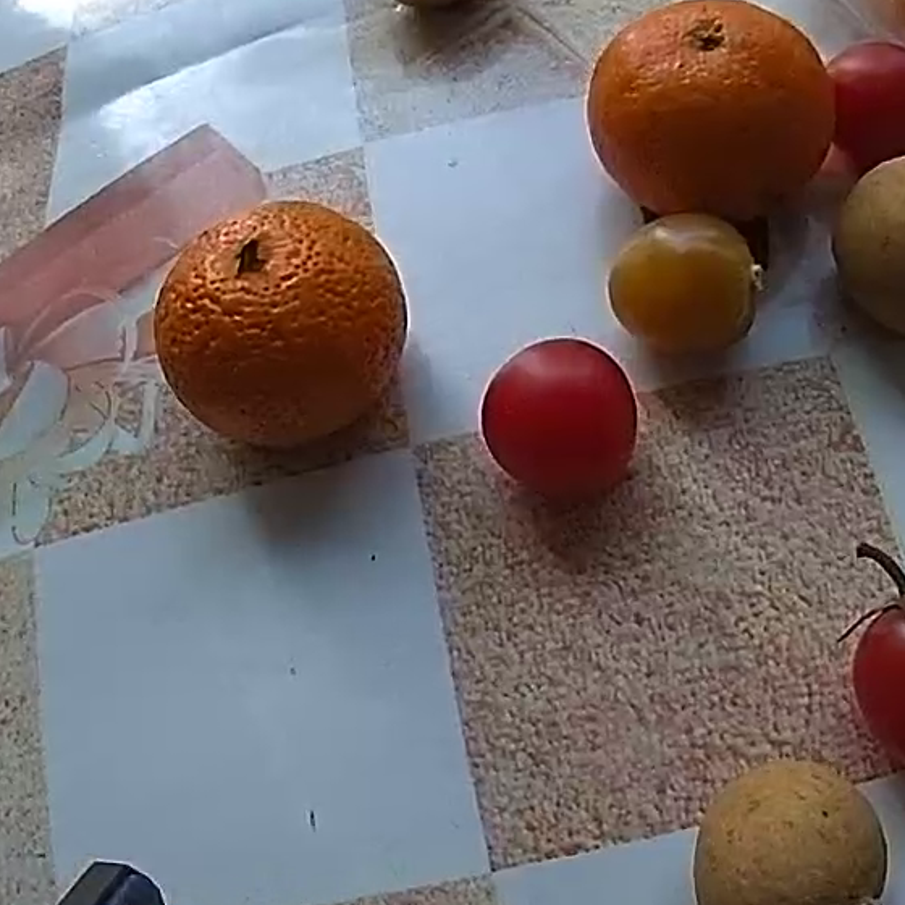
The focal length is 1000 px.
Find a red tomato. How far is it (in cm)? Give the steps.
Location: (561, 411)
Opposite edges: (559, 338), (559, 500)
Apparent size = 500 - 338 = 162 px
True size: about 2.2 cm
Depth = focal length * true size / apparent size = 1000 * 2.2 / 162 = 13.6 cm
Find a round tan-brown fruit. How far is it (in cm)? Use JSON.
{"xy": [794, 849], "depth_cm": 10.3}
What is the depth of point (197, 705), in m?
0.14
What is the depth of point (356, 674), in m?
0.14
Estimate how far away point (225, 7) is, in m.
0.18
